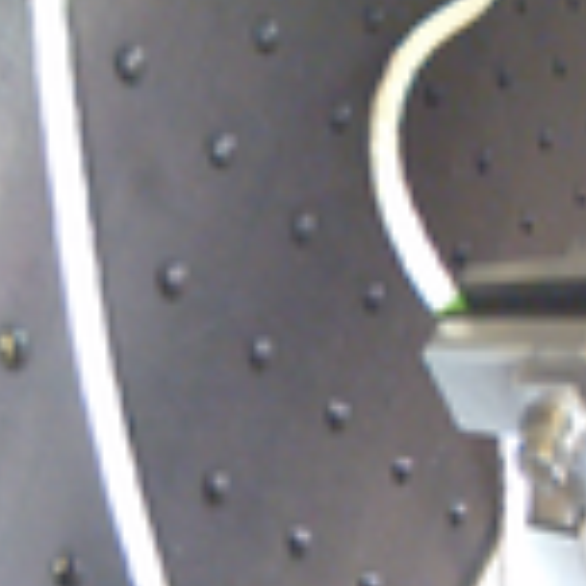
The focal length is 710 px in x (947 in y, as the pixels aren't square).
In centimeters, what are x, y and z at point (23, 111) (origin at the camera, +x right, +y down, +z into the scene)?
(-5.1, -2.6, 12.6)

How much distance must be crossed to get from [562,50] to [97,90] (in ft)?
0.55

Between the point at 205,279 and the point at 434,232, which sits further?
the point at 434,232

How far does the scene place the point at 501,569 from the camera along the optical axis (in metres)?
0.19

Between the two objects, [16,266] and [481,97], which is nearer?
[16,266]

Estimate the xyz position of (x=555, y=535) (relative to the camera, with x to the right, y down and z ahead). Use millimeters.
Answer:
(75, 52, 188)

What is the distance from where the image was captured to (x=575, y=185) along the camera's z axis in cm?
23.0

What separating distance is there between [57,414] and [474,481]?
119mm

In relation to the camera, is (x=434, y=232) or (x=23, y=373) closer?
(x=23, y=373)

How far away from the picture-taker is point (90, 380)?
13.0cm

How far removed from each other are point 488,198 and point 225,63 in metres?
0.09

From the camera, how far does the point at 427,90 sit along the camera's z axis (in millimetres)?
190

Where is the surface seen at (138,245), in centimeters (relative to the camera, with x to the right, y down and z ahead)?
(-3.1, -0.7, 13.8)

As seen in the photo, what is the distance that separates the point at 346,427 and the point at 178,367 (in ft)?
0.15

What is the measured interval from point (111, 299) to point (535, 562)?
0.14m

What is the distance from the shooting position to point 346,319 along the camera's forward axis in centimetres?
16.9

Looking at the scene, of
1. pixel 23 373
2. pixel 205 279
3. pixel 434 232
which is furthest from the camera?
pixel 434 232

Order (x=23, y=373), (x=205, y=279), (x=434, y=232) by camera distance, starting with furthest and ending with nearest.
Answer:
(x=434, y=232) > (x=205, y=279) > (x=23, y=373)

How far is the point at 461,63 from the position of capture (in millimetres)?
197

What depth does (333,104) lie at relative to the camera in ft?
0.56

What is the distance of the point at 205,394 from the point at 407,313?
0.198 feet

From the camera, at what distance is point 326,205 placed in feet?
0.55

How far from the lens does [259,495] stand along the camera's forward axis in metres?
0.15
